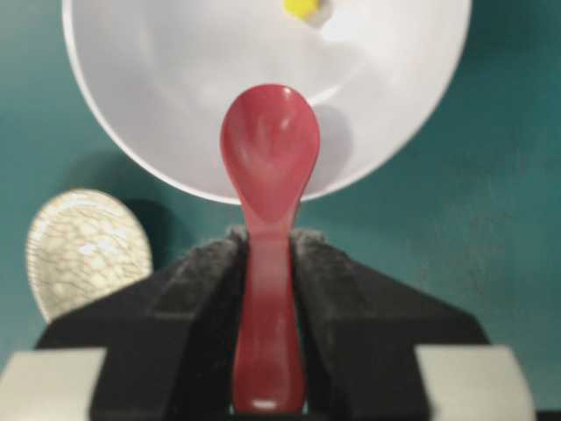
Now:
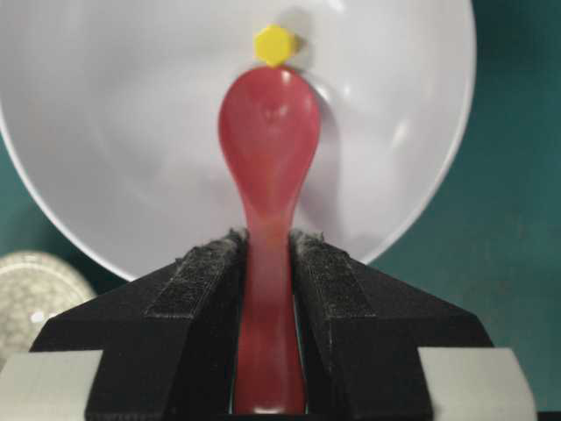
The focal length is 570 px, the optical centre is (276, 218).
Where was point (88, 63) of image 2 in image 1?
[139, 16]
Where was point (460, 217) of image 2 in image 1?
[468, 157]
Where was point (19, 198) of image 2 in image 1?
[71, 151]
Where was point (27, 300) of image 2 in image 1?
[77, 239]
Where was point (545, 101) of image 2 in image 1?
[540, 48]
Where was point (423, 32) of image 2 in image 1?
out of view
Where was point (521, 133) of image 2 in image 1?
[520, 78]
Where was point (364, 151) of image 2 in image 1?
[379, 86]
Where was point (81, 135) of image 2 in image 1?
[134, 76]
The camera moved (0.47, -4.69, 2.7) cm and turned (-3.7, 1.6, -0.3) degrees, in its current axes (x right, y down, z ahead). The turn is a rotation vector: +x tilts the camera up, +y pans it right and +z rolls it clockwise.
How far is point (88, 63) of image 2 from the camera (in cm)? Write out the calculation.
In image 1: (139, 16)
Lens distortion: small
With the camera's turn undone = (139, 16) rotated by (3.7, -1.6, 0.3) degrees = (119, -29)
Disparity in y = -29 - 63 = -92 px
Pixels from centre = -29 - 218 = -247 px
Depth = (focal length × move down - pixels from centre × move ahead) / disparity = (570 × (-4.69) - (-247) × 2.7) / (-92) = (-2673.3 - (-666.9)) / (-92) = -2006.4 / (-92) = 21.8 cm
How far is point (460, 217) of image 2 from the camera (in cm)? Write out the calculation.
In image 1: (468, 157)
Lens distortion: small
With the camera's turn undone = (468, 157) rotated by (3.7, -1.6, 0.3) degrees = (452, 121)
Disparity in y = 121 - 217 = -96 px
Pixels from centre = 121 - 218 = -97 px
Depth = (focal length × move down - pixels from centre × move ahead) / disparity = (570 × (-4.69) - (-97) × 2.7) / (-96) = (-2673.3 - (-261.9)) / (-96) = -2411.4 / (-96) = 25.1 cm
